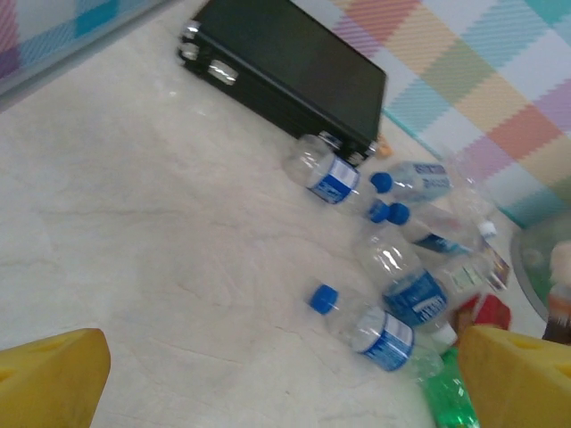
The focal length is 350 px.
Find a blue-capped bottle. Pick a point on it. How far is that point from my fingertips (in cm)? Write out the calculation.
Where the fingertips would meet: at (283, 347), depth ≈ 9.3 cm
Blue-capped bottle: at (369, 330), depth ≈ 36.5 cm
Forward = object depth − fingertip depth = 36.5 − 9.3 = 27.2 cm
Right of the fingertips ≈ 9.2 cm
Down from the fingertips ≈ 8.5 cm
Straight-line distance = √(forward² + right² + down²) = √(27.2² + 9.2² + 8.5²) = 29.9 cm
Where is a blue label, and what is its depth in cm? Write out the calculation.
Position in the image: (421, 302)
Edge pixels: (407, 287), (429, 320)
Size in pixels = √((429 − 407)² + (320 − 287)²) = 40 px
Actual size ≈ 4.6 cm
Depth = focal length × actual size / size in pixels = 350 × 4.6 / 40 = 40.2 cm
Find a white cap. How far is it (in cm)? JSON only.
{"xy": [486, 227], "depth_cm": 58.4}
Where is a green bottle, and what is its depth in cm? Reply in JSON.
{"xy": [444, 390], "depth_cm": 39.1}
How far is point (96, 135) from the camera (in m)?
0.367
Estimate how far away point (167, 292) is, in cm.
33.1
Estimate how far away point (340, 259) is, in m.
0.454
